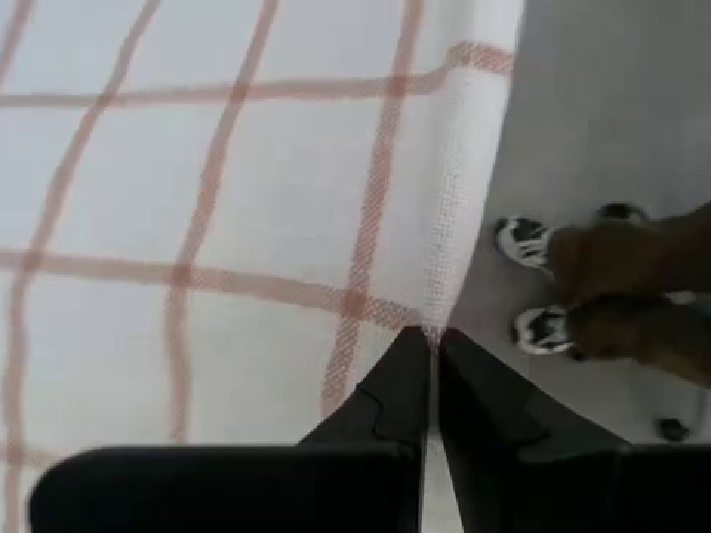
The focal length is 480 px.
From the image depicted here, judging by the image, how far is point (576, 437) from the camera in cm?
5.8

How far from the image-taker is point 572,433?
5.9 cm

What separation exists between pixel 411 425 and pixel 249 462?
32mm

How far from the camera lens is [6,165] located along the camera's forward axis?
22.0cm

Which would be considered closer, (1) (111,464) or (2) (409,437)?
(1) (111,464)

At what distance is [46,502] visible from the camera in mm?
37

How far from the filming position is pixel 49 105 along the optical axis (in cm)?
22.4

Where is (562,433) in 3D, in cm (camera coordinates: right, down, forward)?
(2.6, 2.1, 5.9)

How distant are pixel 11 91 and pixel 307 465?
260 mm

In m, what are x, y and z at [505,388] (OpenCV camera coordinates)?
(0.024, 0.019, 0.073)

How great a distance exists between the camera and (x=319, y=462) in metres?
0.035

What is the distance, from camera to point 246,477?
3.5 centimetres

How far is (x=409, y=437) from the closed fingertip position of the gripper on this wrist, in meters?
0.050

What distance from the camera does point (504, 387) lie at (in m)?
0.073

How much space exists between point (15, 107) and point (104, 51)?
0.151 ft

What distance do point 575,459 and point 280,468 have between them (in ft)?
0.092

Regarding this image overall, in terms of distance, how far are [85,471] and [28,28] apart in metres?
0.260

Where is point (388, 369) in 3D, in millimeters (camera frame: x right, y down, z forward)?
(6, 18, 82)

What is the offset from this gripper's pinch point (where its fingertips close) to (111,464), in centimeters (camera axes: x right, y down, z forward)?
(-3.6, -0.6, -7.3)

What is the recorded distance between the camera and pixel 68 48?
0.227m
